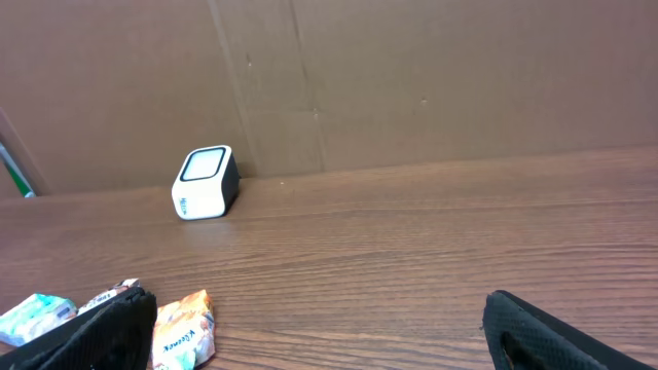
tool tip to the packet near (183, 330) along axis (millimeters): 147
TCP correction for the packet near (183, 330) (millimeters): left: 132, down: 177
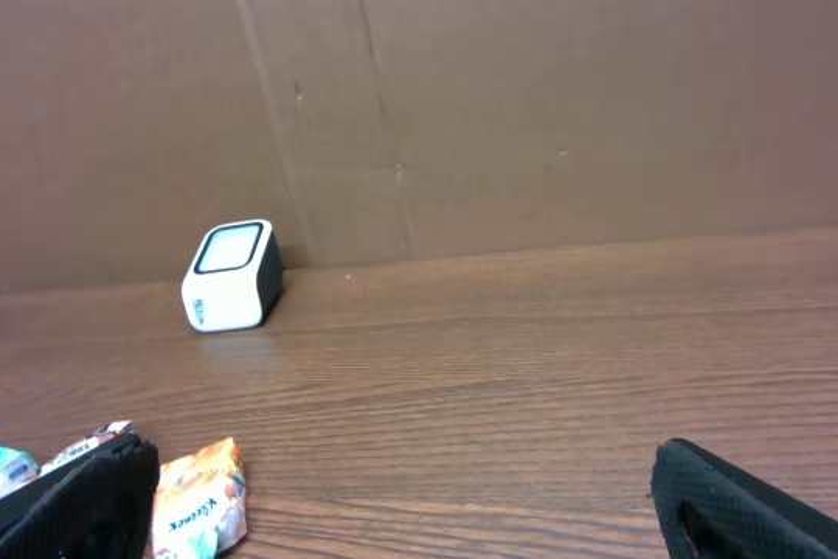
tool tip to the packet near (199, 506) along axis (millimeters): 142
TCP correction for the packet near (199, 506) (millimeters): left: 129, down: 177
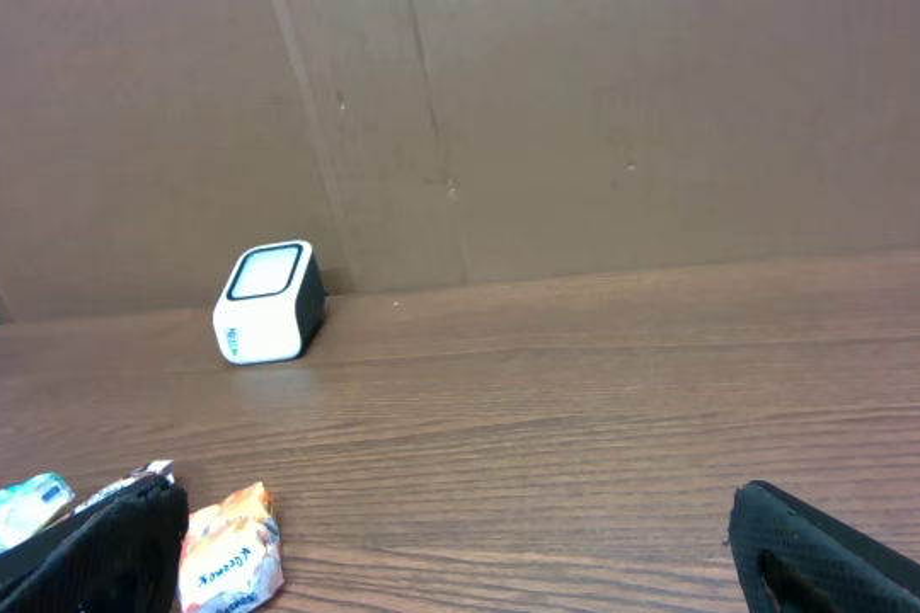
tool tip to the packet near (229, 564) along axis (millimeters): 138
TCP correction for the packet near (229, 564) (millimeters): left: 130, down: 179
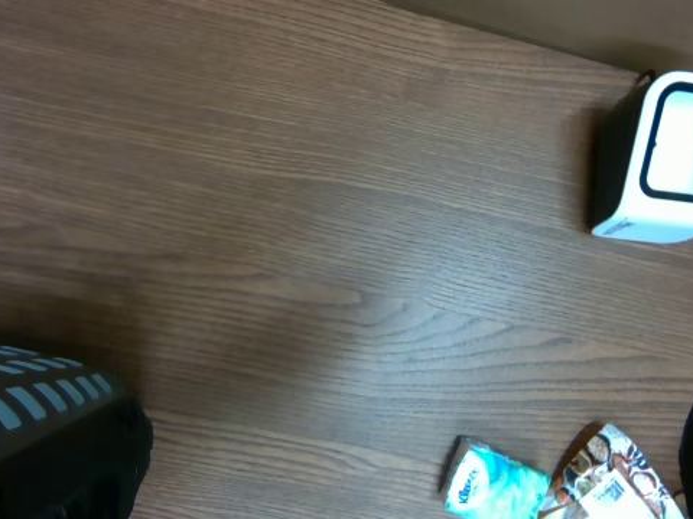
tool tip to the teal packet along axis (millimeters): 174
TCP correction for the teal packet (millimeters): right: 81, down: 243
